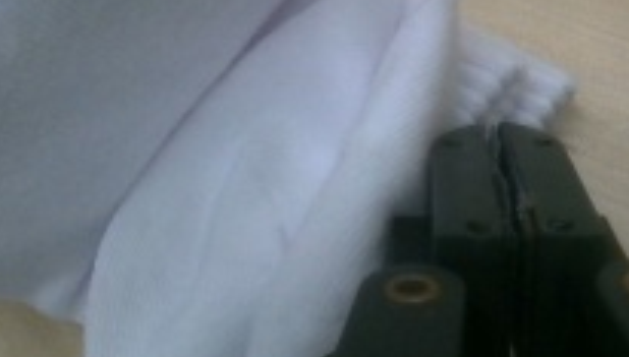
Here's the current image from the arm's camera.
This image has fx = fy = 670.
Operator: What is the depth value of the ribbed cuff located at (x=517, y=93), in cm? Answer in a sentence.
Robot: The ribbed cuff located at (x=517, y=93) lies at roughly 10 cm from the camera.
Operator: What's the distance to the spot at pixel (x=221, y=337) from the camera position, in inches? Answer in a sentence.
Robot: The distance from the camera to the spot at pixel (x=221, y=337) is 4 in.
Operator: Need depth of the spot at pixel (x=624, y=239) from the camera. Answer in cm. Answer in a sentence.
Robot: The spot at pixel (x=624, y=239) lies at roughly 11 cm from the camera.
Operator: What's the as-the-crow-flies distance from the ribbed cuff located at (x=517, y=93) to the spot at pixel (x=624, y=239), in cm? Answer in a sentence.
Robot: The ribbed cuff located at (x=517, y=93) and the spot at pixel (x=624, y=239) sit about 3 cm from each other.
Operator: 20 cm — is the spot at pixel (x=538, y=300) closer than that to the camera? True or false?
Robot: true
